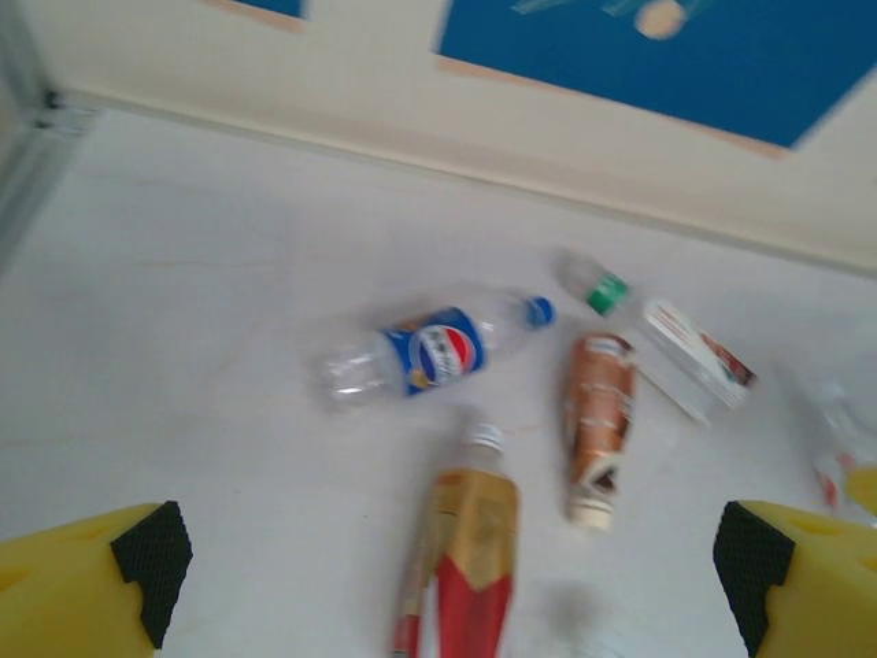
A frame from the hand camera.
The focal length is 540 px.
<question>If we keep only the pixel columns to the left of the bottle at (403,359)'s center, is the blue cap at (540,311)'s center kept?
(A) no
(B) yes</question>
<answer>A</answer>
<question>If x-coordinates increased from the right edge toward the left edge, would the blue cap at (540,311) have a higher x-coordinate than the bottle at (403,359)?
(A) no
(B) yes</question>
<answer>A</answer>
